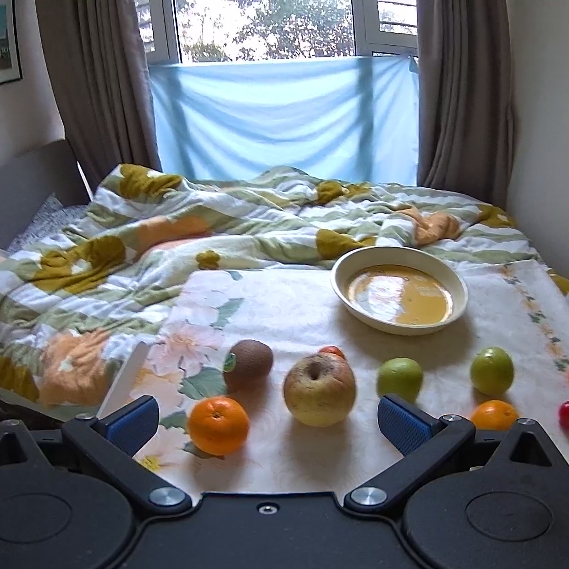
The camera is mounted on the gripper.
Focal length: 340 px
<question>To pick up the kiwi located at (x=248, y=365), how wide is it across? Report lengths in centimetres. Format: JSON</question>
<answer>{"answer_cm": 5.4}</answer>
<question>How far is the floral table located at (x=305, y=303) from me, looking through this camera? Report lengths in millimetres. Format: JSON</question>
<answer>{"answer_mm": 471}</answer>
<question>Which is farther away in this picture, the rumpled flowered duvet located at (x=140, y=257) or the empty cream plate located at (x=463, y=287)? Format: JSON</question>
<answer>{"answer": "rumpled flowered duvet"}</answer>
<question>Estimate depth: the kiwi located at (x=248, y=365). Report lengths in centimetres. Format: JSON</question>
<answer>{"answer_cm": 34.7}</answer>
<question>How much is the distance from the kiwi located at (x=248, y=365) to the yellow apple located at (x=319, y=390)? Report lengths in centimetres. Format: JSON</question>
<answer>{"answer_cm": 8.9}</answer>
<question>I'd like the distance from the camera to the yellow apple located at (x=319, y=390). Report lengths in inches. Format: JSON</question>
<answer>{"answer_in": 11.3}</answer>
